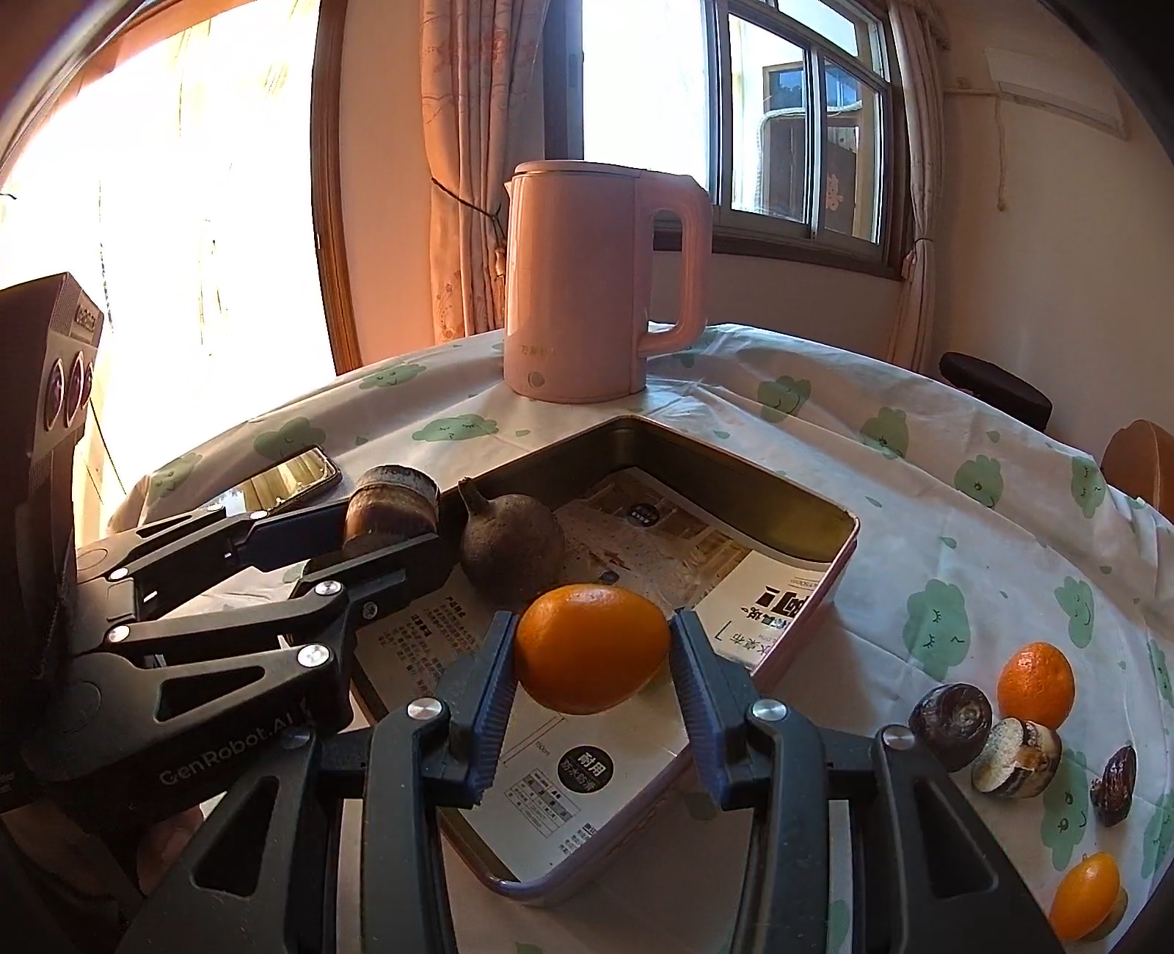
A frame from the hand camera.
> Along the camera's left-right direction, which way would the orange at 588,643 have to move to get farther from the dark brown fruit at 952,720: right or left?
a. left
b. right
a. left
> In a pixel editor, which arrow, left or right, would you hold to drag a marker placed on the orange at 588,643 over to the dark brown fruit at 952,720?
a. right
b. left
a. right
